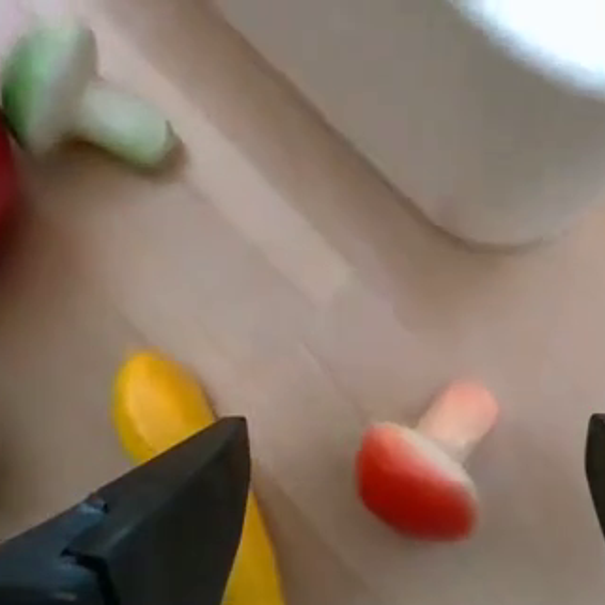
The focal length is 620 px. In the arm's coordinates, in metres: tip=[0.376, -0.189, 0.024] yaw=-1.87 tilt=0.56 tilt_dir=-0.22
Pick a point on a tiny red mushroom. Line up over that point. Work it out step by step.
Tiny red mushroom: at (414, 481)
Where the gripper would land: (418, 446)
Gap right in the picture ≈ -0.001 m
Gap up in the picture ≈ -0.007 m
Picture right, in the arm's axes = (cos(yaw), sin(yaw)) = (cos(-1.87), sin(-1.87)) = (-0.295, -0.956)
Picture up, in the arm's axes = (-sin(yaw), cos(yaw)) = (0.956, -0.295)
Move = gap right · picture right + gap up · picture up = -0.001 · (-0.295, -0.956) + (-0.007) · (0.956, -0.295) = (-0.006, 0.003) m
Goal = tip + move = (0.376, -0.189) + (-0.006, 0.003) = (0.370, -0.186) m
Length of the move = √((-0.006)² + 0.003²) = 0.007 m
Lined up to begin with (within 0.02 m)? 0.007 < 0.02, so yes
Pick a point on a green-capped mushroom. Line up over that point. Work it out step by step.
Green-capped mushroom: at (59, 104)
Where the gripper would land: (418, 446)
Gap right in the picture ≈ -0.075 m
Gap up in the picture ≈ 0.070 m
Picture right, in the arm's axes = (cos(yaw), sin(yaw)) = (cos(-1.87), sin(-1.87)) = (-0.295, -0.956)
Picture up, in the arm's axes = (-sin(yaw), cos(yaw)) = (0.956, -0.295)
Move = gap right · picture right + gap up · picture up = -0.075 · (-0.295, -0.956) + 0.070 · (0.956, -0.295) = (0.089, 0.051) m
Goal = tip + move = (0.376, -0.189) + (0.089, 0.051) = (0.465, -0.138) m
Length of the move = √(0.089² + 0.051²) = 0.103 m
Lined up to begin with (within 0.02 m)? 0.103 ≥ 0.02, so no
